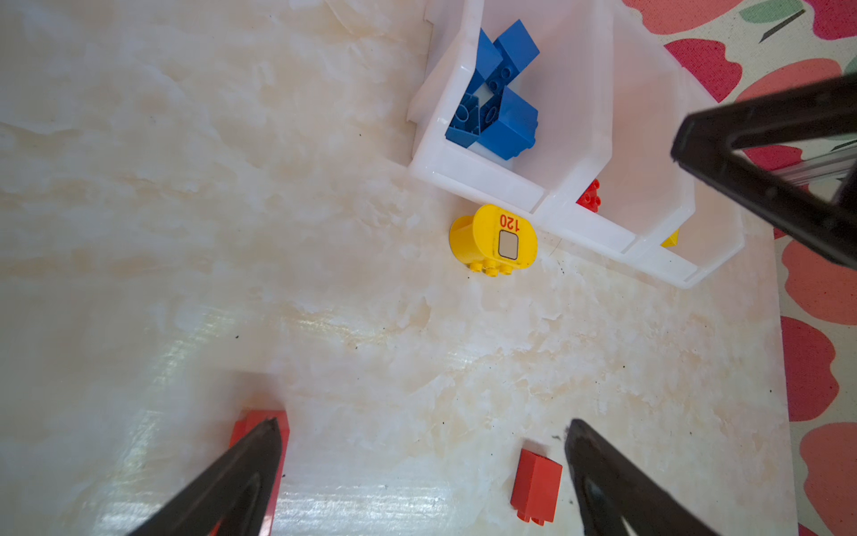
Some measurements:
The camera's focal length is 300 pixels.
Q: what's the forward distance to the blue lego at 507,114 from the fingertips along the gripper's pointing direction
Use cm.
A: ~19.7 centimetres
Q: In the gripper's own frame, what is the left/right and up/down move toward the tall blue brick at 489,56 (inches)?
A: 2.2 inches to the right and 4.6 inches up
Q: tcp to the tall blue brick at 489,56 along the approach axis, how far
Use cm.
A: ~21.7 centimetres
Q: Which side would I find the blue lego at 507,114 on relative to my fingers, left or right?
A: right
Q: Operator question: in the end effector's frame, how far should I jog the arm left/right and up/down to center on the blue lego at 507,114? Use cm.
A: 7.0 centimetres to the right and 7.9 centimetres up
